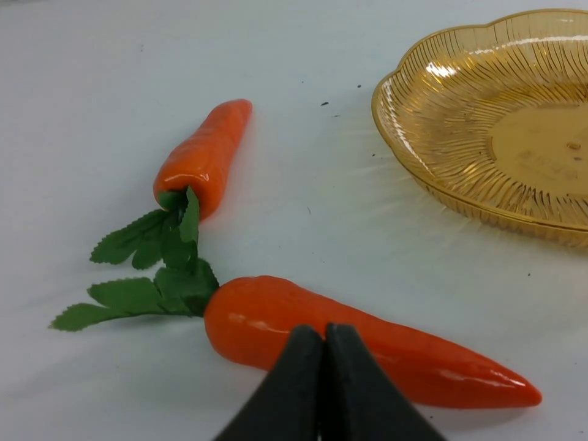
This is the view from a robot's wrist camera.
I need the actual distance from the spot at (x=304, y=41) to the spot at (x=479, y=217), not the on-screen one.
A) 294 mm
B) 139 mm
A)
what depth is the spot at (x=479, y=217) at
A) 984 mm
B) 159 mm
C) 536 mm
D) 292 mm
D)
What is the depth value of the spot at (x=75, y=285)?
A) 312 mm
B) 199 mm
A)
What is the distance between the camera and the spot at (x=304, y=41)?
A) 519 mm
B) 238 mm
A)
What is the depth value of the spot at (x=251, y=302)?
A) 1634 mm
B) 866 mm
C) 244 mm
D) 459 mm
C)
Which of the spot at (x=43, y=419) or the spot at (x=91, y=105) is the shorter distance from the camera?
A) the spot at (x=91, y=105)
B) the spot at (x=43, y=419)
B)
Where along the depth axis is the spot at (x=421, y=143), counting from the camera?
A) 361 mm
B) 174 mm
A)
